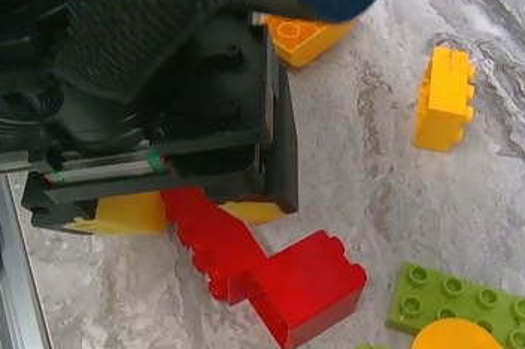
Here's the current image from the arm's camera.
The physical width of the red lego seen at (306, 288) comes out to 4.5 cm.
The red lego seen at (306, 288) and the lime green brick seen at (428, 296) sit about 6.3 cm from each other.
